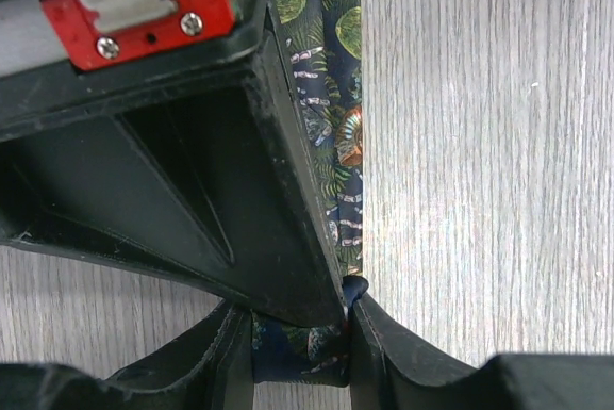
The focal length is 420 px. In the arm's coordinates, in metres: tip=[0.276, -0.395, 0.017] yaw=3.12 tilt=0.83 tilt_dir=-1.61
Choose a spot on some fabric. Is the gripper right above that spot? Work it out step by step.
Fabric: at (320, 16)
Where the gripper would land: (301, 294)
Error right in the picture ≈ 0.006 m
Error up in the picture ≈ 0.091 m
Picture right, in the arm's axes = (cos(yaw), sin(yaw)) = (cos(3.12), sin(3.12)) = (-1.000, 0.022)
Picture up, in the arm's axes = (-sin(yaw), cos(yaw)) = (-0.022, -1.000)
Move = error right × picture right + error up × picture up = 0.006 × (-1.000, 0.022) + 0.091 × (-0.022, -1.000) = (-0.008, -0.091) m
New position = tip + move = (0.276, -0.395) + (-0.008, -0.091) = (0.268, -0.486) m
Distance to move = √((-0.008)² + (-0.091)²) = 0.091 m
Lined up (within 0.02 m)? 0.091 ≥ 0.02, so no
